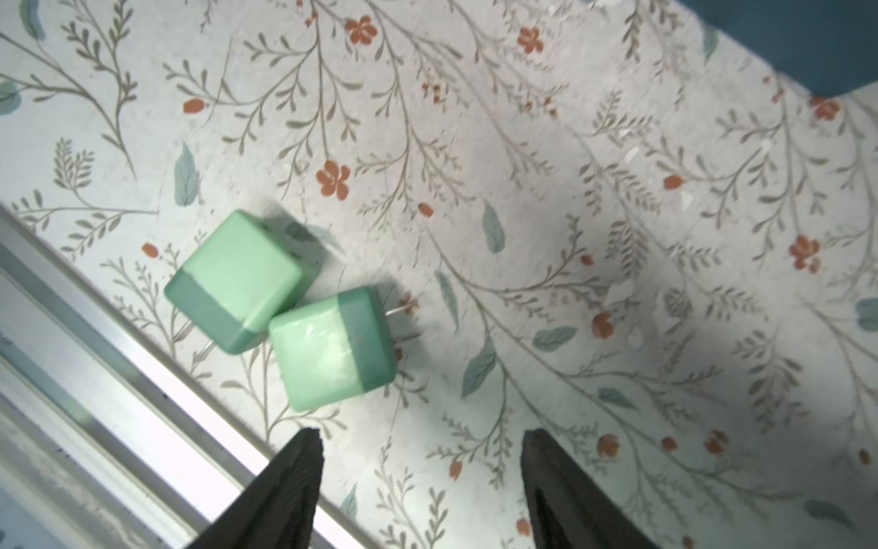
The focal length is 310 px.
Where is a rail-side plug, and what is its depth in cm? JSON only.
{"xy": [237, 281], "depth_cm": 12.7}
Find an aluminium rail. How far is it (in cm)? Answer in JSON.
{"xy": [119, 375], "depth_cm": 15.0}
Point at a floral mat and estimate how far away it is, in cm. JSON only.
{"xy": [570, 213], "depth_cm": 16.0}
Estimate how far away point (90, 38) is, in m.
0.153
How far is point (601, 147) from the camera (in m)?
0.161
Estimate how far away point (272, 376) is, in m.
0.152
